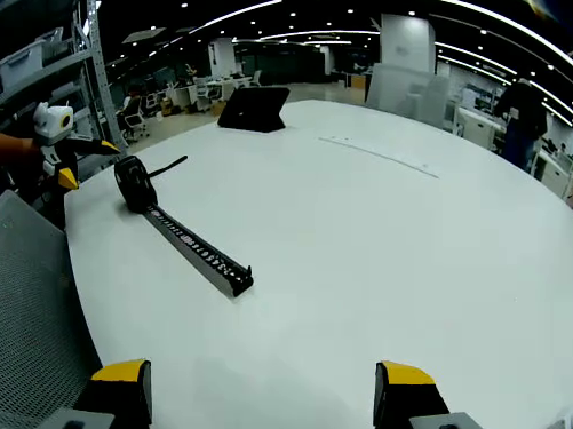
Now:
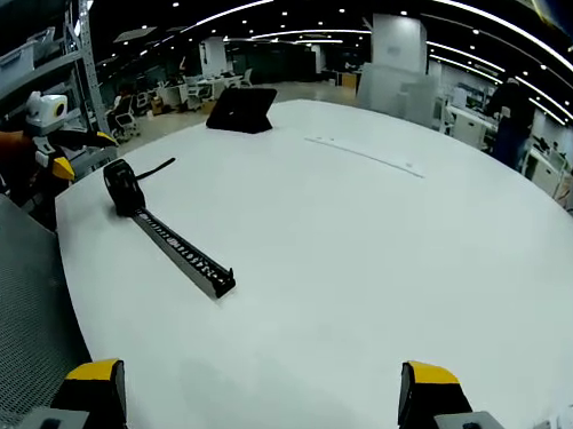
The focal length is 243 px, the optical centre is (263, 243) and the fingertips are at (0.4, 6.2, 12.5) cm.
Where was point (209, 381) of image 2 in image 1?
[225, 382]
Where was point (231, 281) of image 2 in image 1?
[249, 279]
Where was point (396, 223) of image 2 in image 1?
[413, 222]
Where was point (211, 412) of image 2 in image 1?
[226, 414]
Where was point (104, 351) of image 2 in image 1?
[115, 350]
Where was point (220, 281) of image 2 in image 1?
[237, 280]
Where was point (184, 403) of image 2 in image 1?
[199, 404]
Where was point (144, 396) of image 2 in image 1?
[159, 397]
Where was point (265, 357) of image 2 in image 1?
[284, 357]
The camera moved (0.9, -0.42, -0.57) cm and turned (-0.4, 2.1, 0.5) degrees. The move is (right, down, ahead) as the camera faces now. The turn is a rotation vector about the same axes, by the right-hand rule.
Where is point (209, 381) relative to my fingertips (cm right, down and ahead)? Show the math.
Match in image 1: (225, 382)
Lens distortion: too large to triangulate
Depth by eye ~ 16.9 cm
Right of the camera ~ -4.3 cm
Down from the camera ~ 11.0 cm
Offset = (right, down, depth) - fingertips = (-4.3, 11.0, 16.9) - (0.4, 6.2, 12.5) = (-4.7, 4.8, 4.4) cm
If I closed now, would that point be between the fingertips? no
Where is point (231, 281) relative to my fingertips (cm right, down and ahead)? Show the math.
Match in image 1: (249, 279)
Lens distortion: small
With the camera's turn undone = (249, 279) rotated by (0.4, -2.1, -0.5) degrees = (240, 278)
Shift in x = 240 - 231 = 9 px, too small to triangulate
Depth by eye ~ 23.6 cm
Right of the camera = (x - centre x) * depth / focal length = (231 - 263) * 23.6 / 243 = -3.1 cm
Down from the camera = (y - centre y) * depth / focal length = (281 - 243) * 23.6 / 243 = 3.7 cm
Offset = (right, down, depth) - fingertips = (-3.1, 3.7, 23.6) - (0.4, 6.2, 12.5) = (-3.5, -2.5, 11.1) cm
If I closed now, would that point be between the fingertips? no
